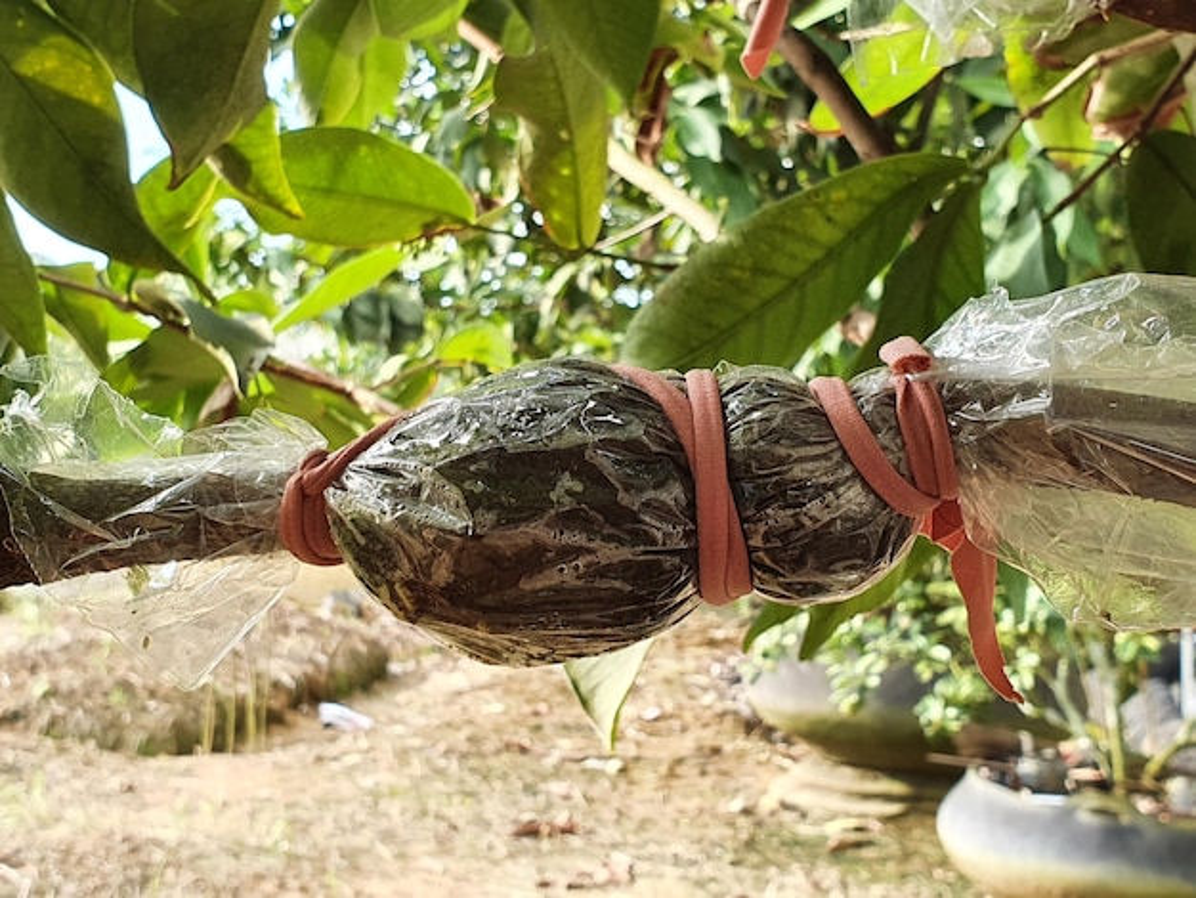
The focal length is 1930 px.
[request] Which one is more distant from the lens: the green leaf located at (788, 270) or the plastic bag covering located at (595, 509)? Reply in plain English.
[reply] I think the green leaf.
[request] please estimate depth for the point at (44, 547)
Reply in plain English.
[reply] Looks like 0.393 m.
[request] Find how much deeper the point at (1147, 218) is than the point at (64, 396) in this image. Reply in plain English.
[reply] I'd say 0.108 m.
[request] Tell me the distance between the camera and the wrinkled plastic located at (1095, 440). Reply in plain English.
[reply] Somewhere near 0.364 m.
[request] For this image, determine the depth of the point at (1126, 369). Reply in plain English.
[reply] Depth: 0.379 m.
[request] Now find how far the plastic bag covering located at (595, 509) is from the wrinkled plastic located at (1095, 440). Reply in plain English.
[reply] Around 0.095 m, point to point.
